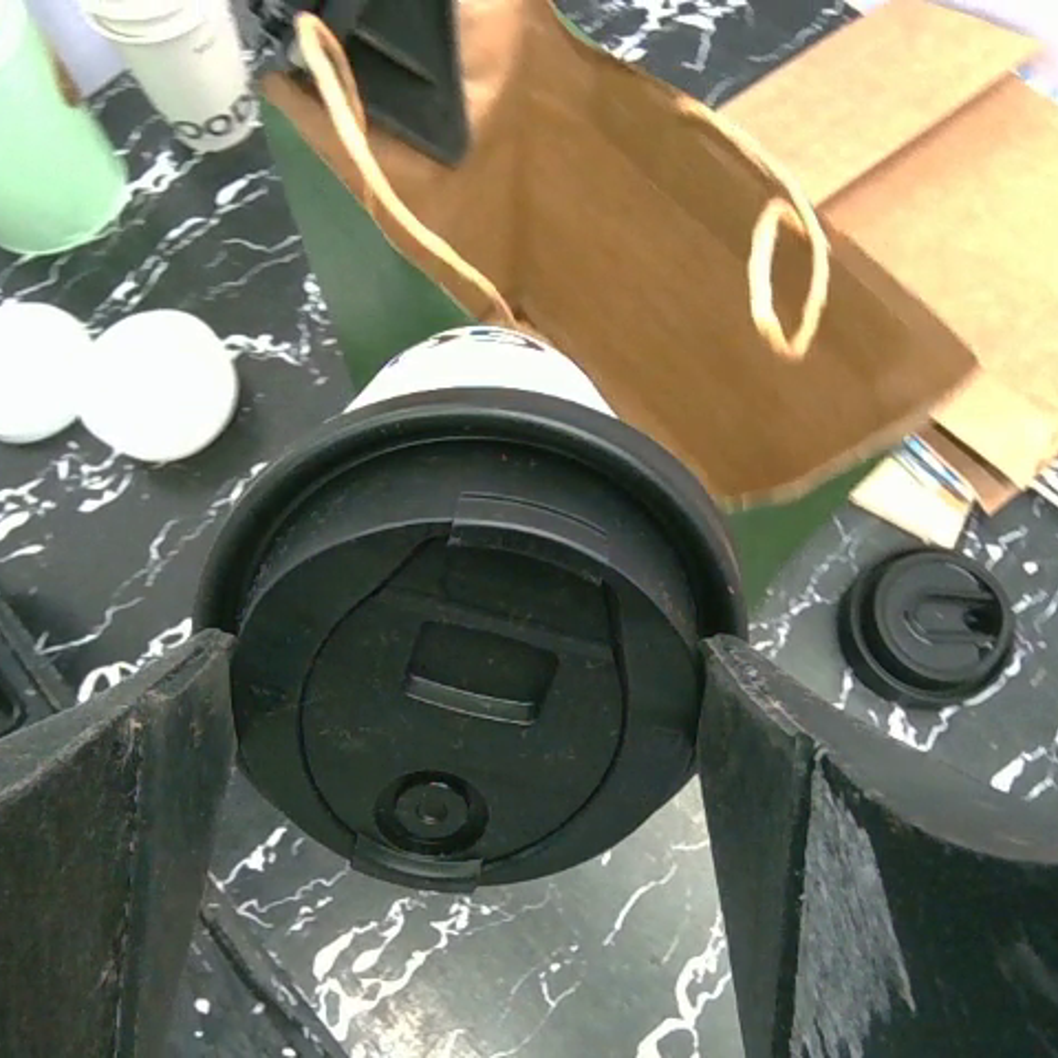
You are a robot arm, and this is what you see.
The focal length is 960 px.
Tell me the distance between the brown paper bag at pixel (523, 236) and the black lid at pixel (924, 611). Answer in metres. Tell me briefly.
Somewhere around 0.285m.
Which is more close to camera, the black lid at pixel (924, 611) or the white cup at pixel (206, 104)? Tell me briefly.
The black lid, I think.
width check, the black lid at pixel (924, 611) vs 0.14m: is it wider
no
